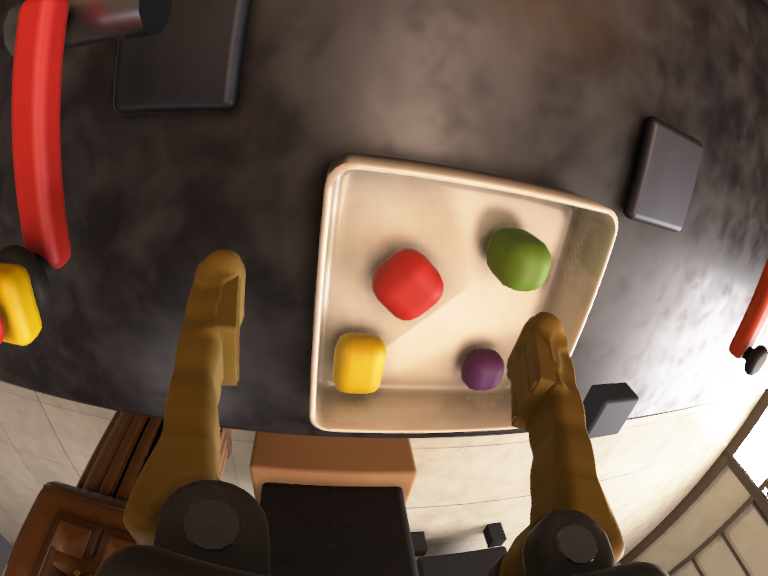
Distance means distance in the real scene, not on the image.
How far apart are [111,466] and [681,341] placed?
89.8cm

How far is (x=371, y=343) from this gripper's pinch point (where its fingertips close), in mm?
135

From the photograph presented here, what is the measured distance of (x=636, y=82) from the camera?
0.224 meters

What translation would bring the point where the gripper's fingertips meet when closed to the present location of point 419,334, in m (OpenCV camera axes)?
(0.027, 0.026, 0.156)

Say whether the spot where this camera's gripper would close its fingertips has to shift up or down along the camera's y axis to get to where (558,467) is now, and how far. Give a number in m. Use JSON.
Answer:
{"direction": "down", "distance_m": 0.033}

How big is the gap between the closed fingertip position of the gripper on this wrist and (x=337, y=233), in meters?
0.126

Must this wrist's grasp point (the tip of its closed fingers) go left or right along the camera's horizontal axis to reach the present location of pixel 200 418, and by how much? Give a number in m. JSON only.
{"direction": "left", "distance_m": 0.037}

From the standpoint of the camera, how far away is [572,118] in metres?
0.235

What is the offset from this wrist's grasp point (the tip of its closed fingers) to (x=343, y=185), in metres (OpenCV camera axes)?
(-0.027, -0.075, 0.099)

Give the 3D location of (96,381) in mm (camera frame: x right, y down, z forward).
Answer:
(-280, 91, 288)

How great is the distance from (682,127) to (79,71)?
1.588 feet

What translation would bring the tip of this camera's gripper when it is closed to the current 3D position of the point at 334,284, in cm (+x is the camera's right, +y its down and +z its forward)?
(-3.5, -1.2, 12.9)

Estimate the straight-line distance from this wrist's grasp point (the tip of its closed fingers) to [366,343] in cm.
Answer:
13.5

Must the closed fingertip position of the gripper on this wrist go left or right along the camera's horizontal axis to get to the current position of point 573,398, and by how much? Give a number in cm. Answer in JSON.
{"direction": "right", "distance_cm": 5.4}

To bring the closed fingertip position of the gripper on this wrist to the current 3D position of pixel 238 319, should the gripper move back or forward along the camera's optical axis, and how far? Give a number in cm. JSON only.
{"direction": "back", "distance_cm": 3.7}

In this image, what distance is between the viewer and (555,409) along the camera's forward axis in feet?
0.311

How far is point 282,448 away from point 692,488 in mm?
4384

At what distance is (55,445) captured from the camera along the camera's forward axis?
4.800 feet

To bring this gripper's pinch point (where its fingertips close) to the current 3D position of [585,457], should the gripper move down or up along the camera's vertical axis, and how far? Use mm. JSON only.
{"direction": "down", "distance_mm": 32}

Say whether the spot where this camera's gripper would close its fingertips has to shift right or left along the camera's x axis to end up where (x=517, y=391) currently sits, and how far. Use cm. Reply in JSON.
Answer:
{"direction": "right", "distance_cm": 4.3}
